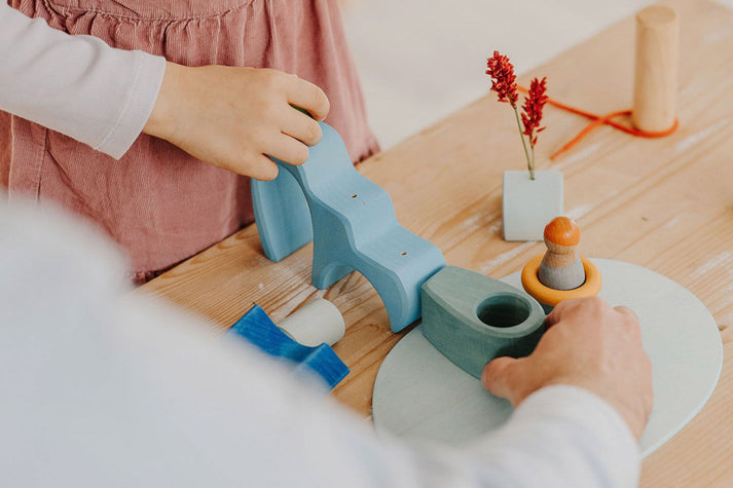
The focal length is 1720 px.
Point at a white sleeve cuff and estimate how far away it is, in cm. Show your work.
Pixel: (590, 428)
Edges: (539, 389), (638, 470)
Size in pixels = √((638 − 539)² + (470 − 389)²) = 128 px
True size ≈ 7.1 cm
Distance = focal length × true size ÷ size in pixels = 1720 × 7.1 ÷ 128 = 95.4 cm
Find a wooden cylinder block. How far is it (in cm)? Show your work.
Pixel: (656, 70)
Edges: (653, 132), (658, 5)
Size in pixels = √((658 − 653)² + (132 − 5)²) = 127 px
True size ≈ 9.8 cm
Distance = focal length × true size ÷ size in pixels = 1720 × 9.8 ÷ 127 = 132.7 cm
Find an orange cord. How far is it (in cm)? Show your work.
Pixel: (597, 123)
Edges: (517, 88), (673, 132)
Size in pixels = √((673 − 517)² + (132 − 88)²) = 162 px
True size ≈ 13.0 cm
Distance = focal length × true size ÷ size in pixels = 1720 × 13.0 ÷ 162 = 138.0 cm
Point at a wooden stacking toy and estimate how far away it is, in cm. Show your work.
Pixel: (477, 318)
Edges: (420, 300), (540, 337)
Size in pixels = √((540 − 420)² + (337 − 300)²) = 126 px
True size ≈ 8.3 cm
Distance = focal length × true size ÷ size in pixels = 1720 × 8.3 ÷ 126 = 113.3 cm
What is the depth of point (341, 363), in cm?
114.8
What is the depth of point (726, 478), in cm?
107.0
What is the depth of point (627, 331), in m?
1.075
